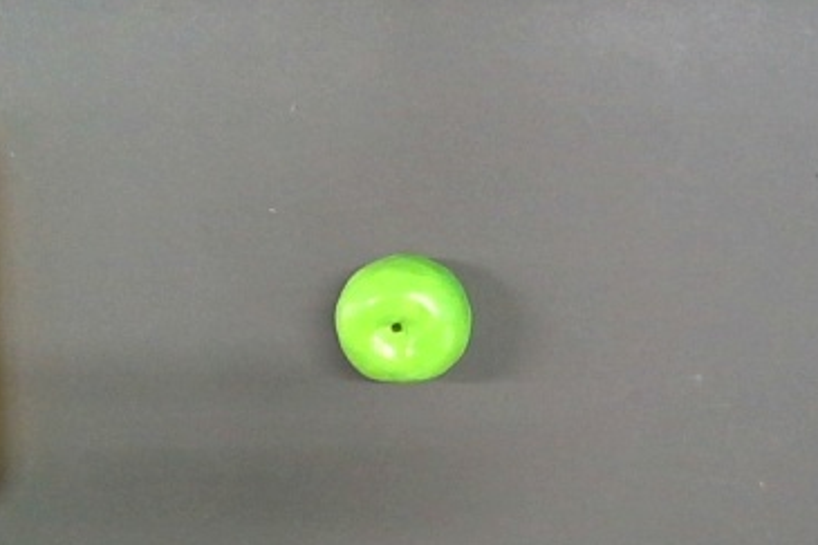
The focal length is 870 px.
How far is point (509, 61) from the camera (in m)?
0.523
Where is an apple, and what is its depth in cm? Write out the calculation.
Pixel: (404, 319)
Endpoints: (335, 318), (473, 318)
Size in the image = 473 - 335 = 138 px
Physical size: about 8.0 cm
Distance from the camera = focal length * physical size / size in the image = 870 * 8.0 / 138 = 50.4 cm
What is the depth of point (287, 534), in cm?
58.9
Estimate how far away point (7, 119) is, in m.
0.534
